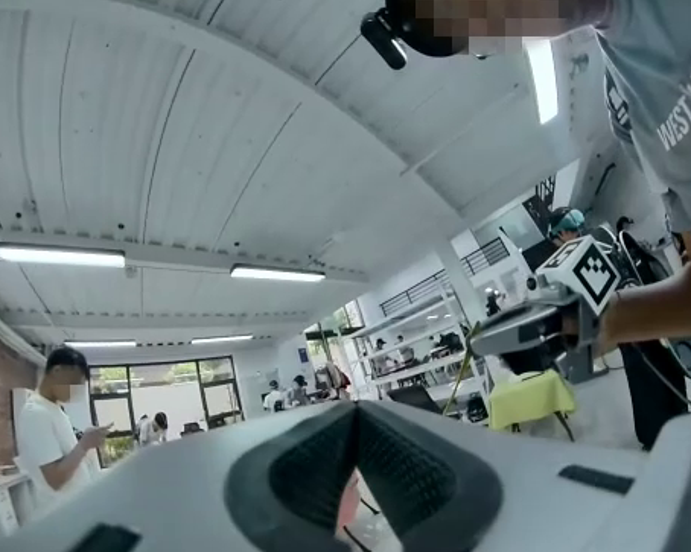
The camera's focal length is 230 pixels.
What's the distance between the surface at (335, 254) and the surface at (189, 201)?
That's roughly 6.5 ft.
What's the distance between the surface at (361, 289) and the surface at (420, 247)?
That's roughly 4.9 ft.
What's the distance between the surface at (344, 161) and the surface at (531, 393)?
That's roughly 8.1 ft.
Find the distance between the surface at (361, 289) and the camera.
14.6 ft from the camera.
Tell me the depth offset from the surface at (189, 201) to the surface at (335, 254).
That's about 5.2 ft.
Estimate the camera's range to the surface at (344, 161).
Around 6.2 ft.
